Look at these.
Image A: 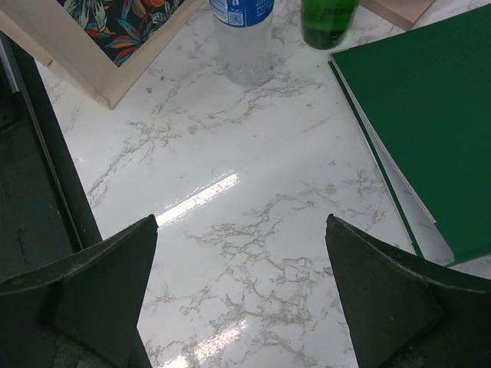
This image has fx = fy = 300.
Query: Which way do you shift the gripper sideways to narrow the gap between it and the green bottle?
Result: Right.
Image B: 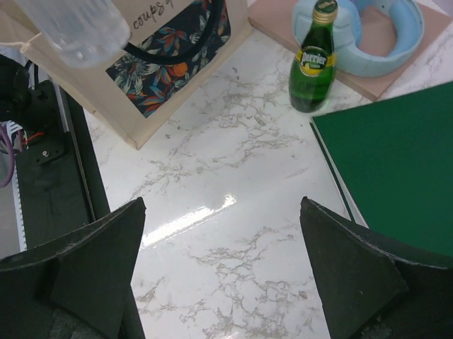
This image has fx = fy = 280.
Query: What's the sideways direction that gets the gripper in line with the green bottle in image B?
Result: Right.
